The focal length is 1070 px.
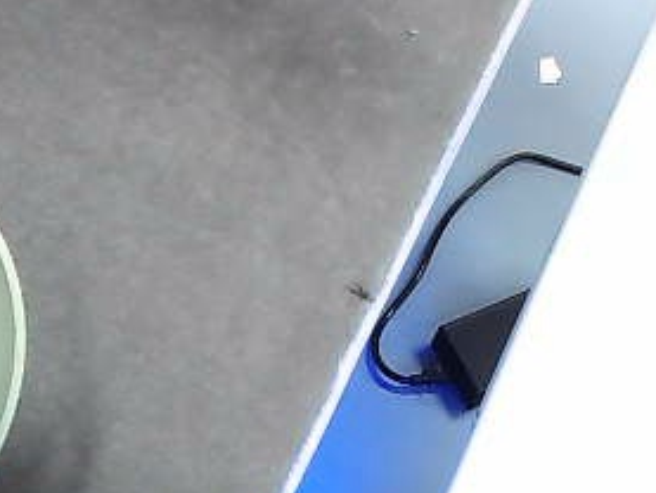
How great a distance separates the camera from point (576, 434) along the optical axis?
0.384 metres

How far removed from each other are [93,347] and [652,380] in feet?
0.674

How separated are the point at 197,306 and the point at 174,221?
3.7cm

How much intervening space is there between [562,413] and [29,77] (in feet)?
0.802

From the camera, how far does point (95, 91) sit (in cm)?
43.6

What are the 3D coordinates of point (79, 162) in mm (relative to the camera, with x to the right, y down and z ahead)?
(-96, -32, 420)

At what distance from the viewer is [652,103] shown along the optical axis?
45.8 centimetres

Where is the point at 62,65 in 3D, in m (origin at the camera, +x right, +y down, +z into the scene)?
(-0.106, -0.072, 0.440)

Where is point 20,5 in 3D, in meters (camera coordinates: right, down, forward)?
(-0.125, -0.097, 0.450)

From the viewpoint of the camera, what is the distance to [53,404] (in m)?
0.373

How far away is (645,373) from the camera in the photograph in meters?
0.399

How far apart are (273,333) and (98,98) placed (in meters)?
0.121

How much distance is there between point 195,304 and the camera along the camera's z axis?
1.305 ft

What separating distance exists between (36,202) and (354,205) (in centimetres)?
12.2

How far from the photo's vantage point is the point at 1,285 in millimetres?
377

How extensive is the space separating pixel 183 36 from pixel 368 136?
0.087m

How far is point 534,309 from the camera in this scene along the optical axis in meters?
0.406

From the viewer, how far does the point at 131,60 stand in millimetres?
445
